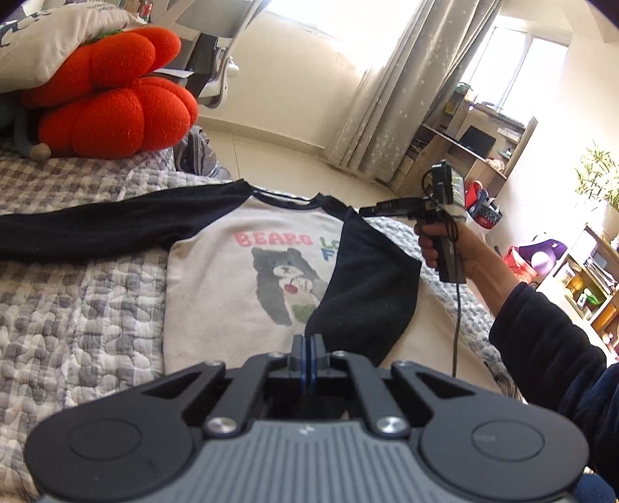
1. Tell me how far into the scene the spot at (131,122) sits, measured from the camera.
36.5 centimeters
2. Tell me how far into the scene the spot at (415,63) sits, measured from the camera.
174.7 centimeters
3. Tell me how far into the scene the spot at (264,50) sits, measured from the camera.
168.9 centimeters
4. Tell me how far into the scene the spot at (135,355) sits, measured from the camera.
18.7 centimeters
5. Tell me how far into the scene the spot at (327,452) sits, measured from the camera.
5.1 centimeters
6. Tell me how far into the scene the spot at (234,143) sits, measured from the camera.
191.0 centimeters
